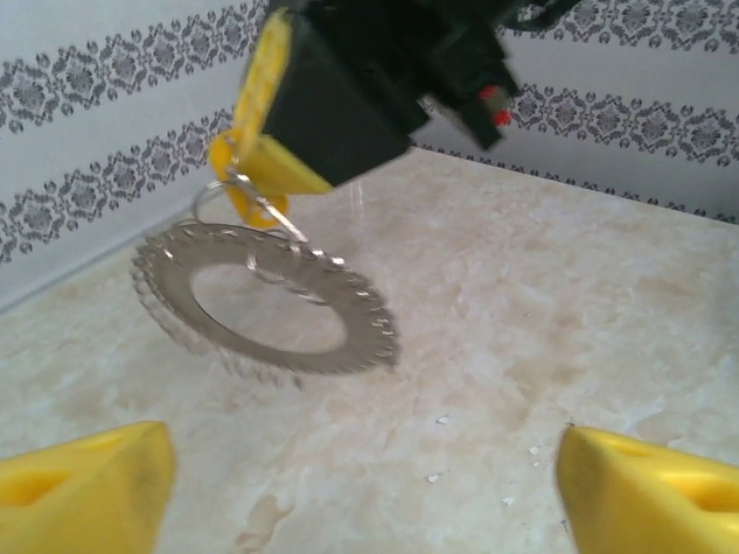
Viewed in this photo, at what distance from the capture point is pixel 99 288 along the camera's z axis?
1.812 ft

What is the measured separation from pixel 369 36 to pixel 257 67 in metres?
0.048

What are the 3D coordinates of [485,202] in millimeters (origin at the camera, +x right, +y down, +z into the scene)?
(160, -104, 641)

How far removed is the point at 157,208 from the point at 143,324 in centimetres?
25.4

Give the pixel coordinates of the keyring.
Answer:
[270, 306]

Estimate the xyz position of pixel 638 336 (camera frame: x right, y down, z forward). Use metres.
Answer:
(0.254, 0.056, 0.434)

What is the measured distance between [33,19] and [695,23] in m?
0.752

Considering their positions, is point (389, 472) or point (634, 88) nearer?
point (389, 472)

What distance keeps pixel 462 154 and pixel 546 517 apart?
648mm

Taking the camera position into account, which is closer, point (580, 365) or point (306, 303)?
point (580, 365)

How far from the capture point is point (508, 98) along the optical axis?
149 millimetres

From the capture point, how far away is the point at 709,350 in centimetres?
41.6

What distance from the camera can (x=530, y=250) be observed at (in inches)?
21.71

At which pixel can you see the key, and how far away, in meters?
[235, 172], 0.175 meters

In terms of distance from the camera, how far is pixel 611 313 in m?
0.460

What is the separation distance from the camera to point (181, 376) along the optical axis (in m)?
0.438

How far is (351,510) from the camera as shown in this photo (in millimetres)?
329

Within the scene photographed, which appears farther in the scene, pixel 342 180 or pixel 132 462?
pixel 342 180

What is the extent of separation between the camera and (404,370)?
42.5 cm
